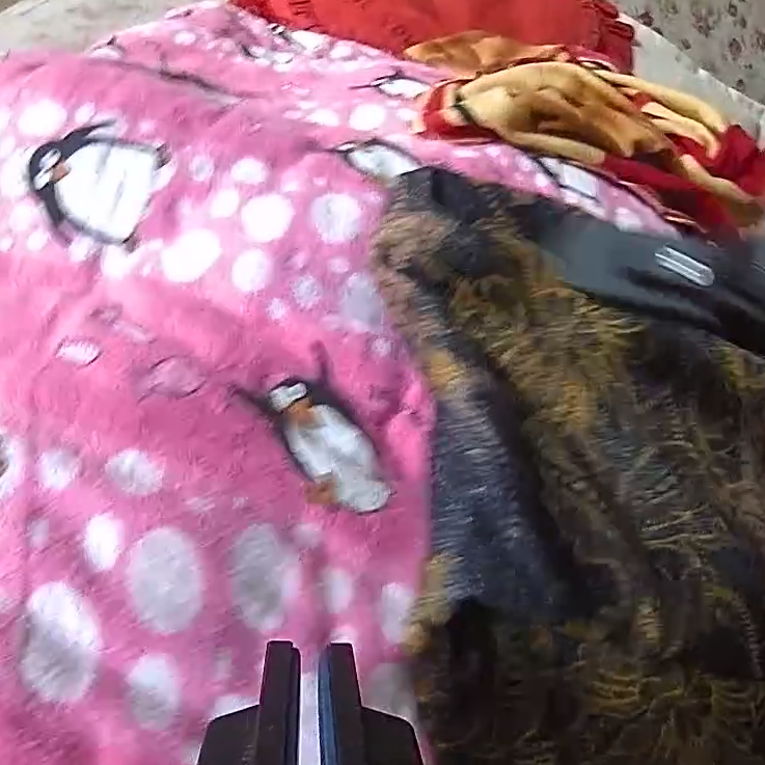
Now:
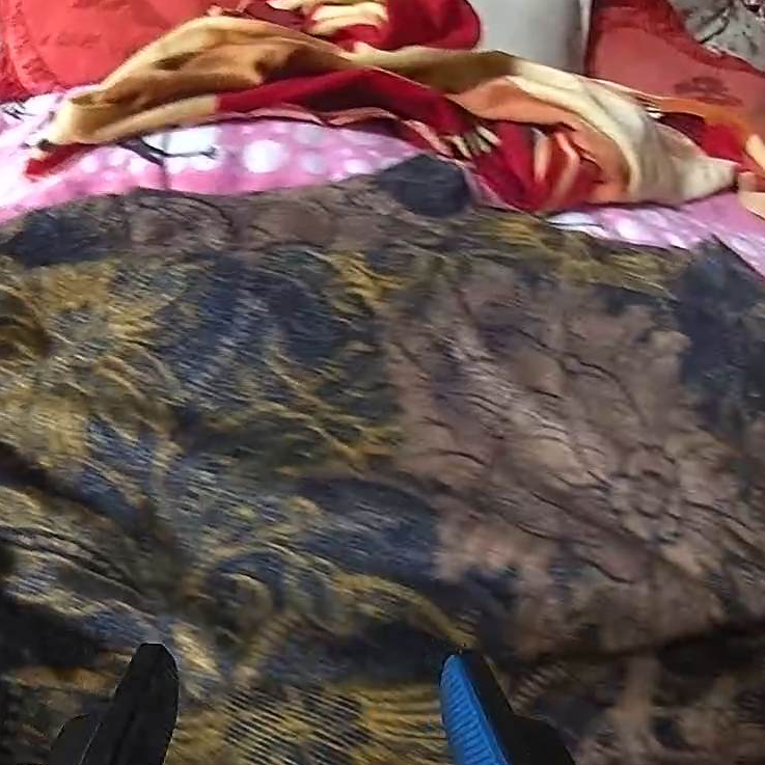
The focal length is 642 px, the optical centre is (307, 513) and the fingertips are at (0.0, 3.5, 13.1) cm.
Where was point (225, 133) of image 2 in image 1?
[602, 187]
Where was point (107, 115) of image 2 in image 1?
[525, 123]
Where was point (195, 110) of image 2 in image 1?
[585, 155]
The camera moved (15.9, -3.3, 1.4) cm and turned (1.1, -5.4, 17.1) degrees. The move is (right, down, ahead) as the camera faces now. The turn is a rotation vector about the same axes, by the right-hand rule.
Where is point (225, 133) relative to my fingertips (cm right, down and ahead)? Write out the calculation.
In image 1: (602, 187)
Lens distortion: too large to triangulate
Estimated depth ≈ 25.2 cm
Right of the camera ≈ -3.7 cm
Down from the camera ≈ -17.2 cm
From the fingertips = (right, down, depth) - fingertips = (-3.7, -17.2, 25.2) - (0.0, 3.5, 13.1) = (-3.7, -20.7, 12.1) cm
If I closed now, would that point be between the fingertips? no
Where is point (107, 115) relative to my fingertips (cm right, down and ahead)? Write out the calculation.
In image 1: (525, 123)
Lens distortion: too large to triangulate
Estimated depth ≈ 23.7 cm
Right of the camera ≈ -8.9 cm
Down from the camera ≈ -17.8 cm
From the fingertips = (right, down, depth) - fingertips = (-8.9, -17.8, 23.7) - (0.0, 3.5, 13.1) = (-8.9, -21.3, 10.6) cm
If I closed now, would that point be between the fingertips? no
